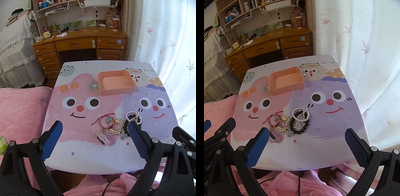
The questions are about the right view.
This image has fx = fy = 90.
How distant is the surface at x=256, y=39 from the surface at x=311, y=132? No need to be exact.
The distance separating the surface at x=311, y=132 and the surface at x=256, y=39 is roughly 61 inches.

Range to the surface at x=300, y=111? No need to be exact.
The distance between the lens and the surface at x=300, y=111 is 17 inches.

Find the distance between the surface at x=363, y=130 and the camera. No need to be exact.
The surface at x=363, y=130 appears at a camera distance of 14 inches.

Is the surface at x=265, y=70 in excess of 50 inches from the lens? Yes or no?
No.

